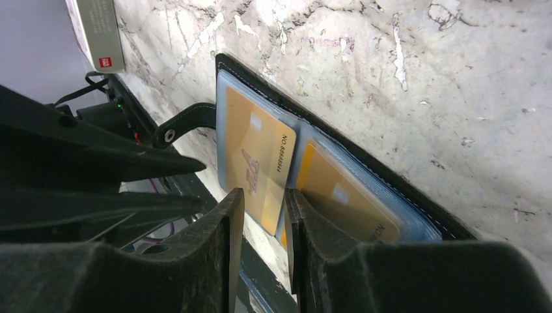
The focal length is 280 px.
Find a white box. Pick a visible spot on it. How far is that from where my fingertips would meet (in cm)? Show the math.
Where the fingertips would meet: at (265, 193), depth ≈ 14.9 cm
White box: at (97, 32), depth ≈ 30.6 cm
Ahead = object depth - fingertip depth = 30.6 - 14.9 = 15.7 cm
Right of the fingertips ≈ -19.1 cm
Down from the fingertips ≈ -15.6 cm
Straight-line distance = √(ahead² + right² + down²) = √(15.7² + (-19.1)² + (-15.6)²) = 29.2 cm
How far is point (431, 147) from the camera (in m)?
0.093
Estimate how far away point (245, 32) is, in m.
0.145
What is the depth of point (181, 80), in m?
0.233
